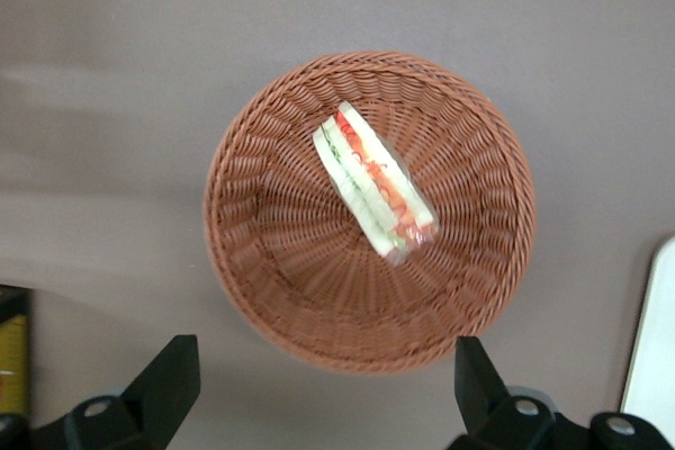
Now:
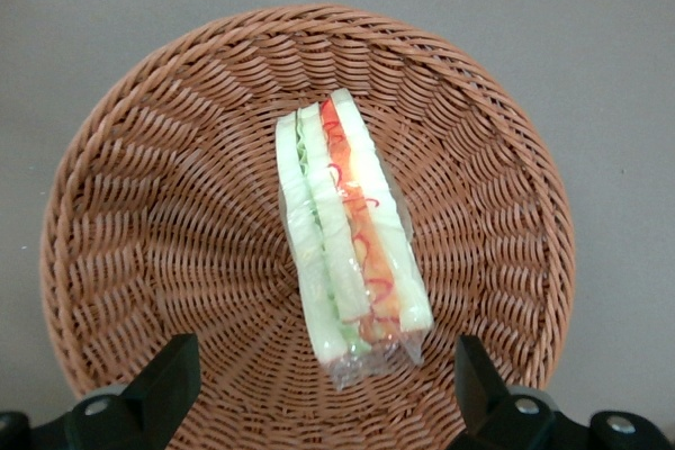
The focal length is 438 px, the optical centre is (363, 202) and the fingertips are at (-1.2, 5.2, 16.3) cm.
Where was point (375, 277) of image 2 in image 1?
[396, 205]
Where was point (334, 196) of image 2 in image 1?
[361, 170]
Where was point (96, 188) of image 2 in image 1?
[226, 214]
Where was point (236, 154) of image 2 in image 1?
[295, 164]
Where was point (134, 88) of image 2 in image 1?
[227, 149]
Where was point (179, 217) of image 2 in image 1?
[275, 215]
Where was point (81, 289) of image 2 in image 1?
[239, 274]
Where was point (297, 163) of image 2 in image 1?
[334, 158]
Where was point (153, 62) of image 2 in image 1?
[232, 130]
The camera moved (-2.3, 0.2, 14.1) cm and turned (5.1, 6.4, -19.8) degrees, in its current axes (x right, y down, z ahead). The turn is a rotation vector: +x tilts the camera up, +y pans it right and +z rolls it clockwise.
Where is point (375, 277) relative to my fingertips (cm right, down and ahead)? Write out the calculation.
In image 1: (396, 205)
Lens distortion: small
Without the rotation = (396, 205) rotated by (-5.1, -6.4, 19.8) degrees = (338, 246)
Disparity in x = 338 - 375 = -37 px
Pixels from centre = 338 - 363 = -25 px
Depth = (focal length · move right - pixels from centre · move ahead) / disparity = (438 · (-2.3) - (-25) · 14.1) / (-37) = (-1007.4 - (-352.5)) / (-37) = -654.9 / (-37) = 17.7 cm
Right of the camera = (x - centre x) · depth / focal length = (375 - 363) · 17.7 / 438 = 0.5 cm
Down from the camera = (y - centre y) · depth / focal length = (277 - 202) · 17.7 / 438 = 3.0 cm
From the fingertips = (right, down, depth) - fingertips = (0.5, 3.0, 17.7) - (-1.2, 5.2, 16.3) = (1.7, -2.2, 1.4) cm
Between the fingers? no
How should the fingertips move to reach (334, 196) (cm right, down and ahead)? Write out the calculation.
In image 1: (361, 170)
Lens distortion: small, but there's too little parallax to triangulate reliably
Estimated depth ≈ 19.2 cm
Right of the camera = (x - centre x) · depth / focal length = (334 - 363) · 19.2 / 438 = -1.3 cm
Down from the camera = (y - centre y) · depth / focal length = (196 - 202) · 19.2 / 438 = -0.3 cm
From the fingertips = (right, down, depth) - fingertips = (-1.3, -0.3, 19.2) - (-1.2, 5.2, 16.3) = (-0.1, -5.5, 2.9) cm
Between the fingers? no
